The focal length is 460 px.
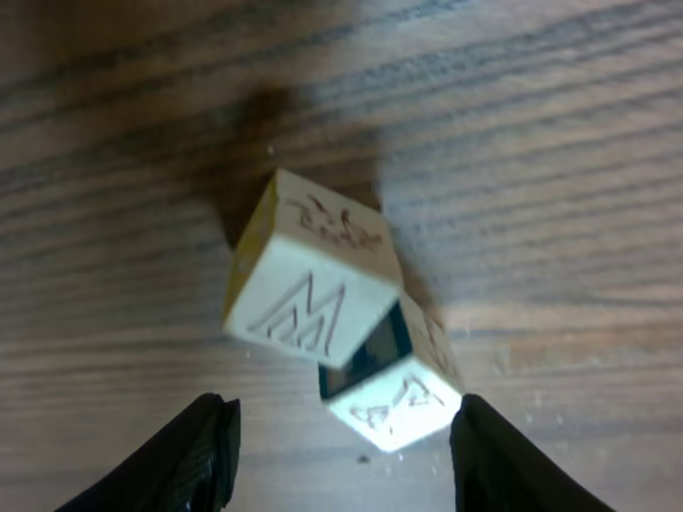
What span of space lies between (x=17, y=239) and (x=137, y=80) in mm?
57

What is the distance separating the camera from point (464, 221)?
4.95 inches

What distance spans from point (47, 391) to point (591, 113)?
0.601ft

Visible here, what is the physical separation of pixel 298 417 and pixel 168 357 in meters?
0.054

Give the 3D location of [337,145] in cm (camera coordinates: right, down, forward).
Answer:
(-0.1, -2.6, 11.0)

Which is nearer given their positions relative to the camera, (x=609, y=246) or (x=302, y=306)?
(x=302, y=306)

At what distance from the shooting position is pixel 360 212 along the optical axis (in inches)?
4.55

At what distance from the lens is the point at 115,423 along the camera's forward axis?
0.545 ft

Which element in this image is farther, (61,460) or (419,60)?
(61,460)

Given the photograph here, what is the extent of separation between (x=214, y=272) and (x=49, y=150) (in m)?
0.050

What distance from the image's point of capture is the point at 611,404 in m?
0.182

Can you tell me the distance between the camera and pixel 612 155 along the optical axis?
0.385 ft

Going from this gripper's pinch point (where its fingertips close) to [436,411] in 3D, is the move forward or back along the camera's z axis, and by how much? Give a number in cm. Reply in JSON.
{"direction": "forward", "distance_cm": 2.9}

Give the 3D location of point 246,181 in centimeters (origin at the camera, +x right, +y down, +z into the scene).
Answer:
(-2.3, -1.8, 11.3)

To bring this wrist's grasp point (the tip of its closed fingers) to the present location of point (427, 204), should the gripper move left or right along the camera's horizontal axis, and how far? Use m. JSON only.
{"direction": "right", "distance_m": 0.026}

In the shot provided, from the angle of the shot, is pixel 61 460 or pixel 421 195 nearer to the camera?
pixel 421 195

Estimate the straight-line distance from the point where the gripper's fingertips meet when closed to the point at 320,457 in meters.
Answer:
0.105

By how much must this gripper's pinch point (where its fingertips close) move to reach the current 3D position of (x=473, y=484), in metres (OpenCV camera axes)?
(0.026, 0.006, -0.014)

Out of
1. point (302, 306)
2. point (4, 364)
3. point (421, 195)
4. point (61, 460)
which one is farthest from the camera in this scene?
point (61, 460)

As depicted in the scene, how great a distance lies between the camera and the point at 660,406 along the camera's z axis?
0.185 metres

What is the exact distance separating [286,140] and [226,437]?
0.066m

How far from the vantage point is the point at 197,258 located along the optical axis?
0.413ft

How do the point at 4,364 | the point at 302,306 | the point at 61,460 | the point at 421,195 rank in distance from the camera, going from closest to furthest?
1. the point at 302,306
2. the point at 421,195
3. the point at 4,364
4. the point at 61,460

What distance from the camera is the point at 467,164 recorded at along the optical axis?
116 millimetres

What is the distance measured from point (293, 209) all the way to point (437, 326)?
2.64 inches

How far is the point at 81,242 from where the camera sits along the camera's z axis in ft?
0.394

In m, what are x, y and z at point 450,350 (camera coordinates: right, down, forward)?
(0.033, 0.029, 0.140)
